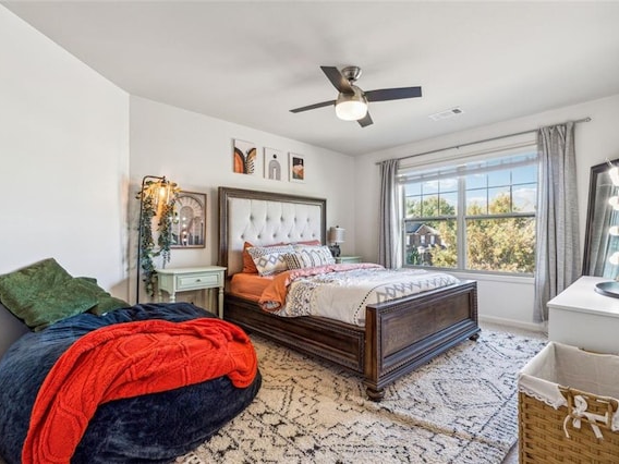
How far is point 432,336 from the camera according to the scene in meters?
2.72

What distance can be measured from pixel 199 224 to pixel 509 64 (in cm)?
360

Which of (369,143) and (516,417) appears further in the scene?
(369,143)

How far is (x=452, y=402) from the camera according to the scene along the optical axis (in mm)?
2078

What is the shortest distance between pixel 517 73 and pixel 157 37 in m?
3.08

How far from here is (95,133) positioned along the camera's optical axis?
2.86 meters

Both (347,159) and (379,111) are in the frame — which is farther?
(347,159)

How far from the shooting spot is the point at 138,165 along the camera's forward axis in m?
3.39

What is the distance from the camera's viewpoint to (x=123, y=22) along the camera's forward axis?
2.20m

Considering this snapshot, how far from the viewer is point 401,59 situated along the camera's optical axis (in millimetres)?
2520

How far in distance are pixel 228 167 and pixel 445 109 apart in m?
2.79

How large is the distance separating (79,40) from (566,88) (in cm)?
444

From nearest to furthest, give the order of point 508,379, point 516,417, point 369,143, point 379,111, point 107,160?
point 516,417 < point 508,379 < point 107,160 < point 379,111 < point 369,143

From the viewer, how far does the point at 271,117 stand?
3852mm

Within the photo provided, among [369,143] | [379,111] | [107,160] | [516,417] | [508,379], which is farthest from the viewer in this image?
[369,143]

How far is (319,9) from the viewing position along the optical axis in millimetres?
2005

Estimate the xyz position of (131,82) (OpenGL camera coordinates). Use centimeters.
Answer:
(-172, 145, -305)

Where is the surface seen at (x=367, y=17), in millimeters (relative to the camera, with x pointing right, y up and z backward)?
(402, 1456, -2061)

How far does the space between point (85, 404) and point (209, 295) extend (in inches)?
101

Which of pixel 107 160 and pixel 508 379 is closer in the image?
pixel 508 379

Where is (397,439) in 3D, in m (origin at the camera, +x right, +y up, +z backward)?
(0.50, -1.19, -1.72)

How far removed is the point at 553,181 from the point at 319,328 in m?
3.25

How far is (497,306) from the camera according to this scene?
3967mm
